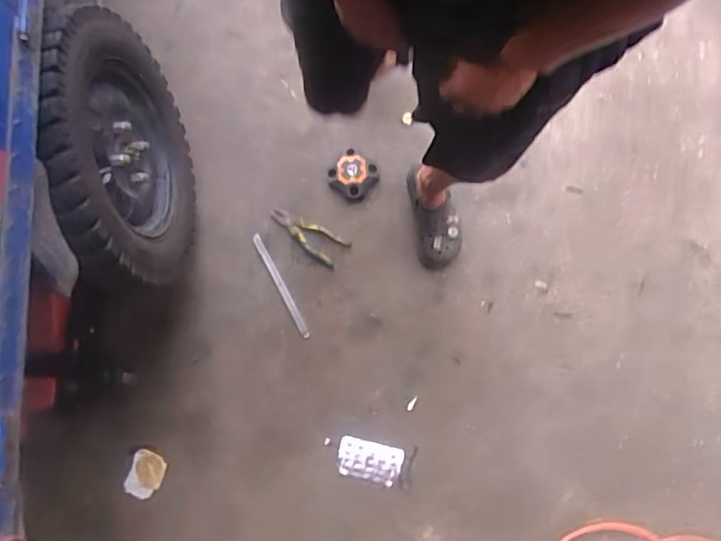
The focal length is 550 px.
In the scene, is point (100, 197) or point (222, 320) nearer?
point (100, 197)

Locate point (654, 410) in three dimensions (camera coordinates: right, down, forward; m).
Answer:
(0.639, 0.303, 1.177)

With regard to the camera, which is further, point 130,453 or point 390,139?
point 390,139

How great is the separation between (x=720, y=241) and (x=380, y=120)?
2.739ft

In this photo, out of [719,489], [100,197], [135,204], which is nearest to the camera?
[100,197]

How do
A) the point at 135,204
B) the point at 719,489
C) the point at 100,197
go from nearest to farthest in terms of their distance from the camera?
the point at 100,197, the point at 135,204, the point at 719,489

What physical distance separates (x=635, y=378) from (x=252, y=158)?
101.8 centimetres

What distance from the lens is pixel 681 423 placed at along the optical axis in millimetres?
1173

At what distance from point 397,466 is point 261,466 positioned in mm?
291

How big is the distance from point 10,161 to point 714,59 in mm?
1485

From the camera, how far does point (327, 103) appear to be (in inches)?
35.00

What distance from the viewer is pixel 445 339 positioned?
1233mm

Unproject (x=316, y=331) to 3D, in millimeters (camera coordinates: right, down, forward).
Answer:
(-98, 136, 1234)

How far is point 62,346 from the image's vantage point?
1.13 m

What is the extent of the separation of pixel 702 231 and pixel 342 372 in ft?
2.92

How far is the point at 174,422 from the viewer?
49.32 inches

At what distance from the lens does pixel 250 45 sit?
142.5 centimetres

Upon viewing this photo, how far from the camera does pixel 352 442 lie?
119.7 cm

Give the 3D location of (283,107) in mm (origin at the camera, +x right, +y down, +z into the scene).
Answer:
(-192, -408, 1377)

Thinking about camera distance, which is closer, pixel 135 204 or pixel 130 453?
pixel 135 204

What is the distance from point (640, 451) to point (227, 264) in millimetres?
1003

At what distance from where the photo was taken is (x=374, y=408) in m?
1.22

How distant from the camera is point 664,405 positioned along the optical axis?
1179mm
